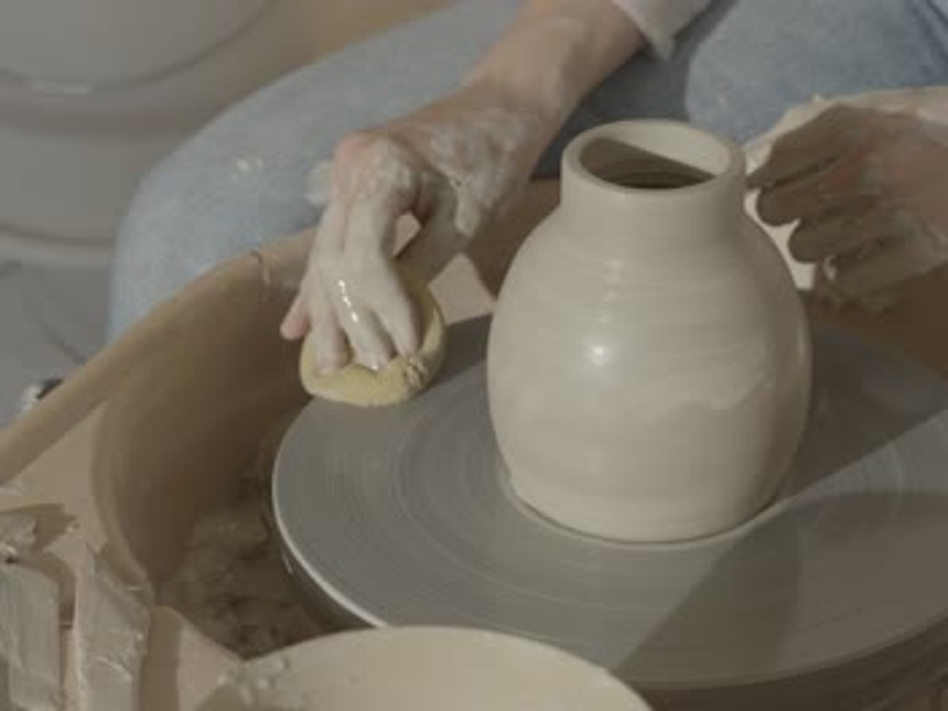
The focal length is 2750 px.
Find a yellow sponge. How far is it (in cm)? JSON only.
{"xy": [391, 373], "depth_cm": 123.6}
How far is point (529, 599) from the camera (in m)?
1.14
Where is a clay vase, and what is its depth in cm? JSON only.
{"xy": [650, 343], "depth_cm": 113.2}
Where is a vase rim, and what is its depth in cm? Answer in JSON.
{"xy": [661, 144], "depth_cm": 116.6}
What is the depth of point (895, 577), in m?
1.16
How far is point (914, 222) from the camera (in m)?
1.32
